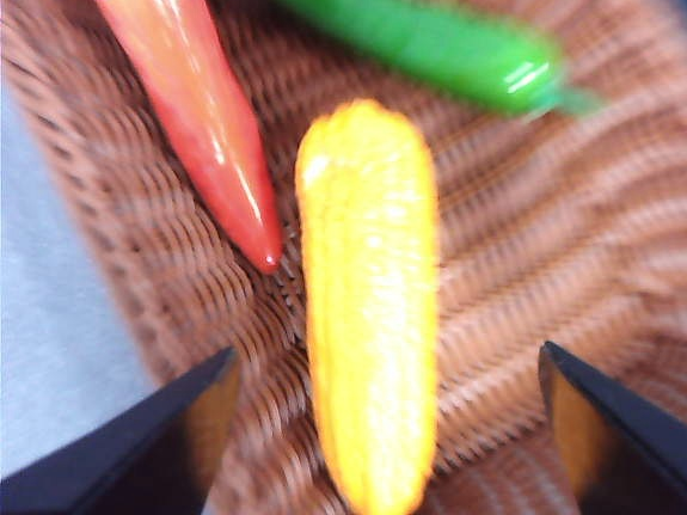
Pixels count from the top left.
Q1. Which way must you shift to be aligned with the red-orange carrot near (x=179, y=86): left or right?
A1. left

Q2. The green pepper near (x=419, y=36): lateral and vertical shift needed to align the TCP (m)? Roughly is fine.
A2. 0.01 right, then 0.07 up

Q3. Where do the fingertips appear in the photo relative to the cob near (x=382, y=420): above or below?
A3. above

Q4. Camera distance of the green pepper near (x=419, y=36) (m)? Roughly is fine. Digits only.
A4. 0.21

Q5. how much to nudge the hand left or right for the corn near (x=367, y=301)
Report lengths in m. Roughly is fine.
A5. 0.01 left

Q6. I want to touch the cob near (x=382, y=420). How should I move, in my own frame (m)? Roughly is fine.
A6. 0.00 left, then 0.04 down, then 0.03 forward

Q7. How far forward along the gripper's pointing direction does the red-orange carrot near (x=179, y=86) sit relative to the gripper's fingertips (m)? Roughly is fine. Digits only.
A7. 0.09

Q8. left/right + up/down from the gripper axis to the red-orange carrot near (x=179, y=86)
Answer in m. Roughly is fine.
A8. 0.08 left, then 0.05 up

